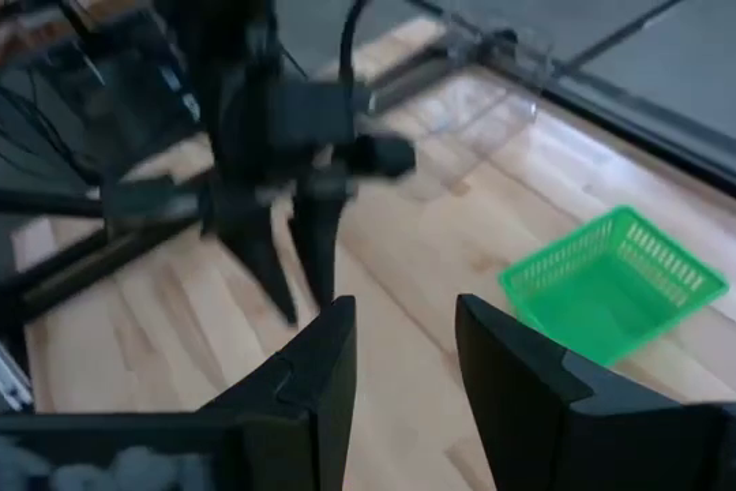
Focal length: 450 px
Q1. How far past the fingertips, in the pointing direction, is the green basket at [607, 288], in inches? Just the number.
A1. 11.5

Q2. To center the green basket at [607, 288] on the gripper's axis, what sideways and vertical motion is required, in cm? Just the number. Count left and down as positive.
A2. [-21.6, 13.7]

